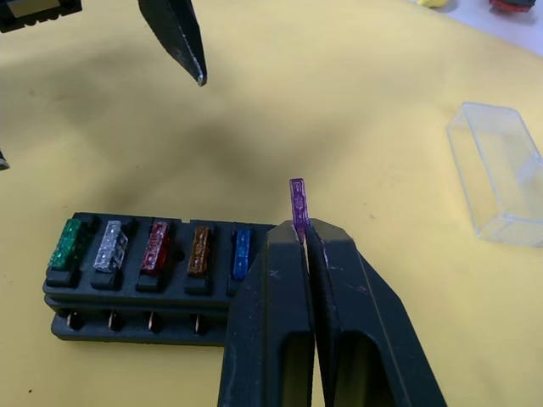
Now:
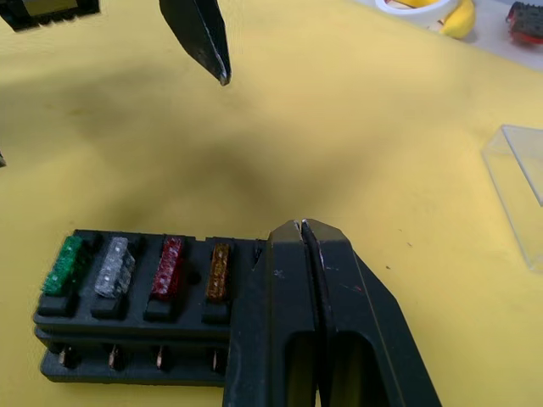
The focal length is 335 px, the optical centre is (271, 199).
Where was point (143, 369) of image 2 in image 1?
[137, 330]
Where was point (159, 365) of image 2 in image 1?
[150, 327]
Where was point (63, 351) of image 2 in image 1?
[69, 315]
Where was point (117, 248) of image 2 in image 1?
[112, 230]
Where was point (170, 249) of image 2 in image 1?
[158, 231]
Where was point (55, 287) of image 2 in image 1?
[59, 262]
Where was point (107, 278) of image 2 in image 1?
[103, 256]
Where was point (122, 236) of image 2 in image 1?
[116, 219]
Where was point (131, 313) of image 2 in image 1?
[125, 285]
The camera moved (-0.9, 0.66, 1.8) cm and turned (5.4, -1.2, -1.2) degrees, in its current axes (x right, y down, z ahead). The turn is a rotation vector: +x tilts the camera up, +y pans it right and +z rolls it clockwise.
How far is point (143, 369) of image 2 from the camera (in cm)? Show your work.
Same point in image 1: (137, 330)
Lens distortion: small
With the camera's turn undone = (137, 330) rotated by (-5.4, 1.2, 1.2) degrees = (136, 364)
Parallax in x = 136 - 143 = -7 px, too small to triangulate
Depth by eye ≈ 11.1 cm
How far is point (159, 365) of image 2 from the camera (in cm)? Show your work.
Same point in image 1: (150, 327)
Lens distortion: small
With the camera's turn undone = (150, 327) rotated by (-5.4, 1.2, 1.2) degrees = (150, 361)
Parallax in x = 150 - 159 = -9 px, too small to triangulate
Depth by eye ≈ 10.9 cm
